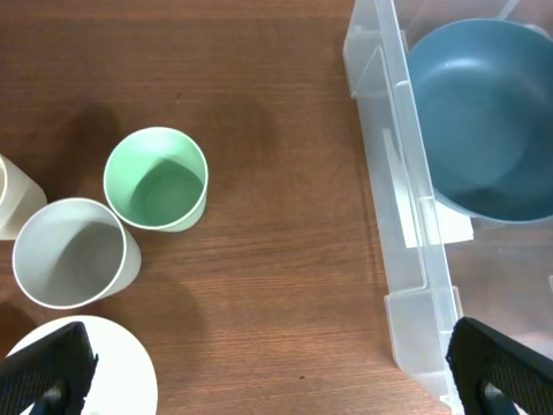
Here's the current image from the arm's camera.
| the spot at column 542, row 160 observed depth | 37.8cm |
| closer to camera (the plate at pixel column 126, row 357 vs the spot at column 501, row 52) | The plate at pixel column 126, row 357 |
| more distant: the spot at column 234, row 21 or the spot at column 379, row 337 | The spot at column 234, row 21 |
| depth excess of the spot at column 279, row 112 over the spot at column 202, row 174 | 6.4cm |
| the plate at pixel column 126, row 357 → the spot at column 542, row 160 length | 43.2cm |
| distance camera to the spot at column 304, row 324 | 34.3cm |
